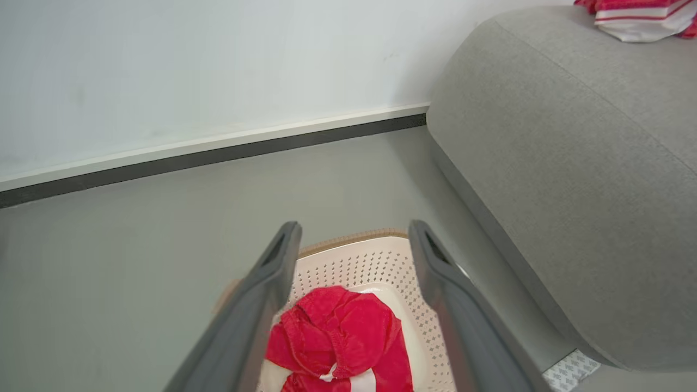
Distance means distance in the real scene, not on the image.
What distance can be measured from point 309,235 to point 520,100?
421 millimetres

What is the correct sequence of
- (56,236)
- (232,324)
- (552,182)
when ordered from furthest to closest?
(56,236)
(552,182)
(232,324)

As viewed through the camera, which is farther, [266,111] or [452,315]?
[266,111]

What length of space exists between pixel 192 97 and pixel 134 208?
0.854 feet

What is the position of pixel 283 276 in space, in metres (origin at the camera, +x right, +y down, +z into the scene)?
(-0.021, 0.022, 0.085)

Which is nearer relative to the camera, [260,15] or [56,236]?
[260,15]

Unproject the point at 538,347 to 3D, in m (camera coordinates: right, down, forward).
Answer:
(0.328, 0.243, 0.447)

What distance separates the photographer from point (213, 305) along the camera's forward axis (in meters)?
0.43

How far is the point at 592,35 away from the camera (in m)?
0.35

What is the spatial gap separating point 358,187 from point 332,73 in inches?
9.86

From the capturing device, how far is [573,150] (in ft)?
1.06

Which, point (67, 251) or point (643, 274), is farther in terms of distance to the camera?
point (67, 251)

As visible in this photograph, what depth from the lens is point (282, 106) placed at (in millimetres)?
574

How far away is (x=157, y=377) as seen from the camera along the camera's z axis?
377 millimetres

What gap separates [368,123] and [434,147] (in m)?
0.19

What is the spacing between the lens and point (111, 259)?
47.2 cm

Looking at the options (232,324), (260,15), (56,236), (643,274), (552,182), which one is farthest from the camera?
(56,236)

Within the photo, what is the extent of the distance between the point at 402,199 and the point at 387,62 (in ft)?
1.00

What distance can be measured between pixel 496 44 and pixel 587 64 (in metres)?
0.13

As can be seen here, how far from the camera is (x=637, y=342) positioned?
0.30 m

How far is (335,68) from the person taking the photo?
1.797 feet

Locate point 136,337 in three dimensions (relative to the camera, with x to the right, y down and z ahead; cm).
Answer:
(-33.4, 20.7, 40.5)

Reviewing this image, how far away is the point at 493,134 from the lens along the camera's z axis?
1.396ft
